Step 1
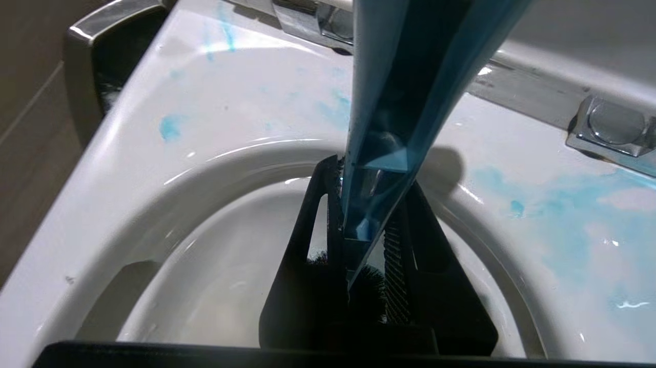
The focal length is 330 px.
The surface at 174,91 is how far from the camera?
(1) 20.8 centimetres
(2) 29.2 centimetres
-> (1) 20.8 centimetres
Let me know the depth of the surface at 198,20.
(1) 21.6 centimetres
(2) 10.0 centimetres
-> (1) 21.6 centimetres
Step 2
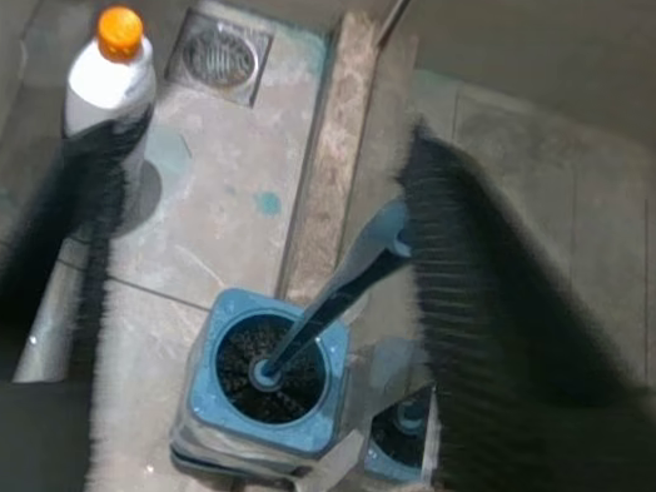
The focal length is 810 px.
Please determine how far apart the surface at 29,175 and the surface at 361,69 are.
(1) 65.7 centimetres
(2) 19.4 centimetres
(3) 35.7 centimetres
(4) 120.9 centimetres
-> (3) 35.7 centimetres
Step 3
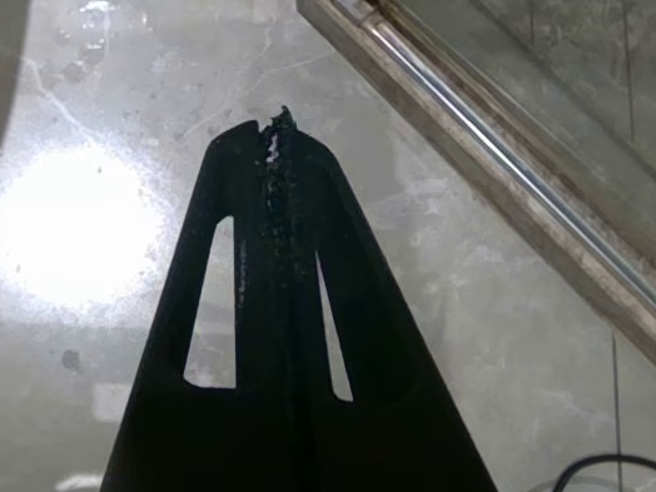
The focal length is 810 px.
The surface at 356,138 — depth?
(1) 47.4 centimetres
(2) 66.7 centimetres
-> (2) 66.7 centimetres
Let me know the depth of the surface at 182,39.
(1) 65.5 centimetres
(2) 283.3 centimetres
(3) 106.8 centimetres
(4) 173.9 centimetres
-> (1) 65.5 centimetres
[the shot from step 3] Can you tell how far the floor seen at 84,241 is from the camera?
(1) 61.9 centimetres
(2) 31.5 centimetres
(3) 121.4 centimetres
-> (1) 61.9 centimetres
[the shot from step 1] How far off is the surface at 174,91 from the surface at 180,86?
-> 0.5 centimetres
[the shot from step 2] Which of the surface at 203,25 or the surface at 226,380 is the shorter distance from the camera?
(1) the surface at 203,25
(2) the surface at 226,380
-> (2) the surface at 226,380
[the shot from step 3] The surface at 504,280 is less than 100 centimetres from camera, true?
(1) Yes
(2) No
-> (1) Yes
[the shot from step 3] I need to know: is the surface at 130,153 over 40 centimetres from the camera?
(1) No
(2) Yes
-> (2) Yes
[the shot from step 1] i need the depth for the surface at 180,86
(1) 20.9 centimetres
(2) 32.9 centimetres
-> (1) 20.9 centimetres
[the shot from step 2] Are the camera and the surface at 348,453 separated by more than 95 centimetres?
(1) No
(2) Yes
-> (1) No
